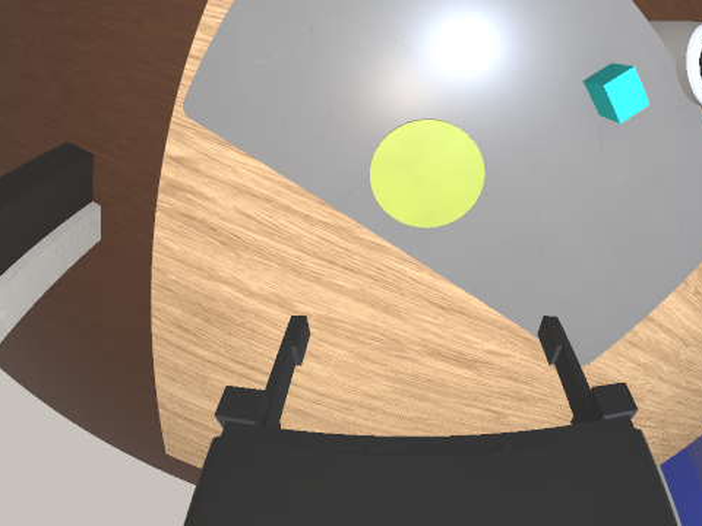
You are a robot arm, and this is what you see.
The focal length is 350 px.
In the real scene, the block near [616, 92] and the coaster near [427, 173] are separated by 17 cm, point to point.
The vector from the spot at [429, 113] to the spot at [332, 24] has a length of 11 cm.
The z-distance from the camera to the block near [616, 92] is 19 cm.
